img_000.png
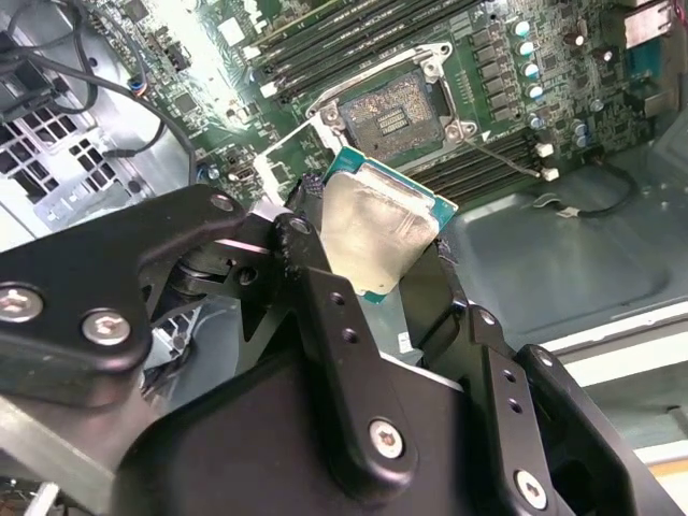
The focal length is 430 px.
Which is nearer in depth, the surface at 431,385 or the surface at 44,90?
surface at 431,385
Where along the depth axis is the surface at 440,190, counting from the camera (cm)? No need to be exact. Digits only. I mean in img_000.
32
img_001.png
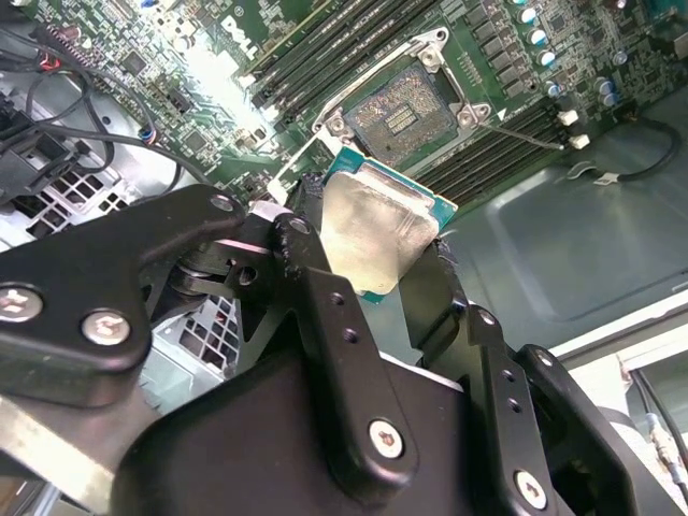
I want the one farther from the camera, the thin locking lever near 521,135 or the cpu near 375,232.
thin locking lever
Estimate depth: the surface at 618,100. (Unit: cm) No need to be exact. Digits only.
27
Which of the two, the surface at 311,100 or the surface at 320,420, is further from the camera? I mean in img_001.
surface at 311,100
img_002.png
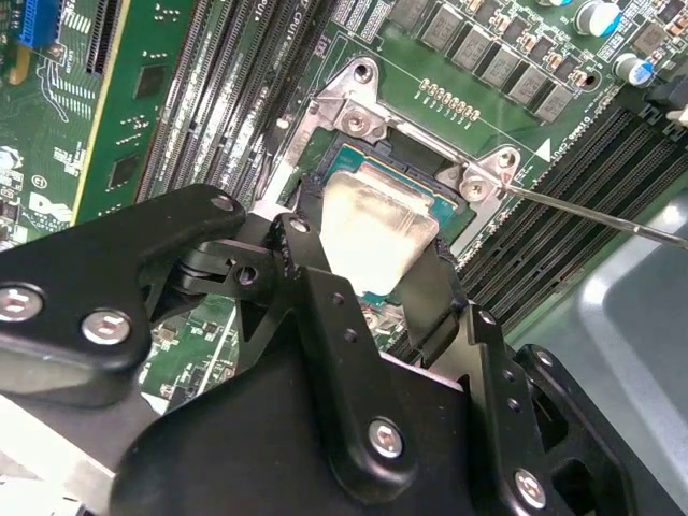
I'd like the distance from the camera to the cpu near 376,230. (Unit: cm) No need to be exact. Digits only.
15
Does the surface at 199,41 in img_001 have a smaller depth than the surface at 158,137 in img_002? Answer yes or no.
No
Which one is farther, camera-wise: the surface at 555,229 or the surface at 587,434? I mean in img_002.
surface at 555,229
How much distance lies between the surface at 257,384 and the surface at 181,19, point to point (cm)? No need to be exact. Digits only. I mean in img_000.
27
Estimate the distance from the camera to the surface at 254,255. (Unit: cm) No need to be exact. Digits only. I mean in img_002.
10
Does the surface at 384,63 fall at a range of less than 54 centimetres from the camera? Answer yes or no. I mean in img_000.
Yes
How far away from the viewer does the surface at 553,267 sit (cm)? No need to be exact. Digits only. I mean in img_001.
24
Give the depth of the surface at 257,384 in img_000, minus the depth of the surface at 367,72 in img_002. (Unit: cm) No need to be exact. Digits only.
-6
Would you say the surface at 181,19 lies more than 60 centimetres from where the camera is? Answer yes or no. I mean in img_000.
No
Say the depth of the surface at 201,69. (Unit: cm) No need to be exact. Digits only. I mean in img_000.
28
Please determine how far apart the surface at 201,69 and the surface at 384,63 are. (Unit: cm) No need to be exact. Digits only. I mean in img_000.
12
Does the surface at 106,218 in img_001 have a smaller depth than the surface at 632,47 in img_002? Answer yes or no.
Yes
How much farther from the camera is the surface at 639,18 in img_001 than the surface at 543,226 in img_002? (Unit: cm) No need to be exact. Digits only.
9
